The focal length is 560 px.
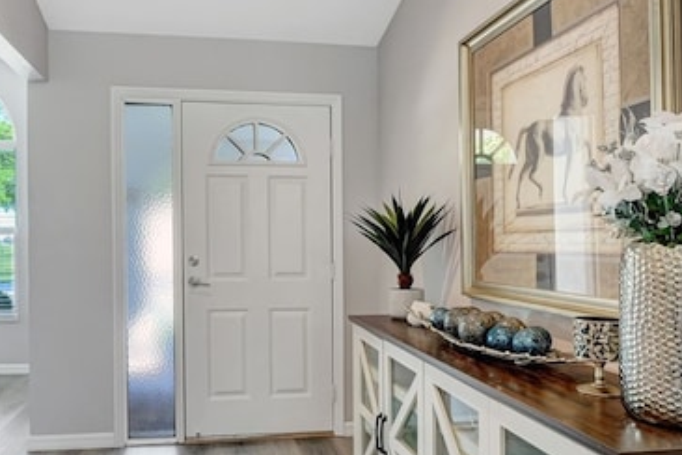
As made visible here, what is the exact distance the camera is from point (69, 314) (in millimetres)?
2859

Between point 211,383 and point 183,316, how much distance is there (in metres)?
0.42

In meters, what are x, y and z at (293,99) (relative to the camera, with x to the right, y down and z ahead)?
(-0.29, -0.73, 3.23)

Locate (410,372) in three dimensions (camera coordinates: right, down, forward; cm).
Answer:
(22, 48, 188)

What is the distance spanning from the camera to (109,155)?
9.64 feet

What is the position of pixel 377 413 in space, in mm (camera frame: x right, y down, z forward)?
(133, 727, 2179)

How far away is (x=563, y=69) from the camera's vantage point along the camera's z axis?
5.74 feet

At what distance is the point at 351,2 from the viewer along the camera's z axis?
2999 millimetres

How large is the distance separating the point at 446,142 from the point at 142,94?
166 cm

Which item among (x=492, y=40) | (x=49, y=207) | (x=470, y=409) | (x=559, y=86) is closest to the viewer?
(x=470, y=409)

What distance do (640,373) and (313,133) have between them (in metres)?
2.44

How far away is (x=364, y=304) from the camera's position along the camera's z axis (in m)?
3.30

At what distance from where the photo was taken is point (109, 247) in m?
2.93

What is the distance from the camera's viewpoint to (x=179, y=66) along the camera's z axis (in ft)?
10.0

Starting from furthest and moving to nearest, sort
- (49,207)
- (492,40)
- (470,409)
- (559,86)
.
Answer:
(49,207) → (492,40) → (559,86) → (470,409)

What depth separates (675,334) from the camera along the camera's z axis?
1.05m

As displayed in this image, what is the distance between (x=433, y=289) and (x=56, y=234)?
1.99m

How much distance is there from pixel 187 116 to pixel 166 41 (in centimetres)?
42

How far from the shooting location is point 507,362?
1604 millimetres

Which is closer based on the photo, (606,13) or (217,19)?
(606,13)

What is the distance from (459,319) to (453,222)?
764 mm

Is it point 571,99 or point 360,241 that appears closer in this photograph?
point 571,99
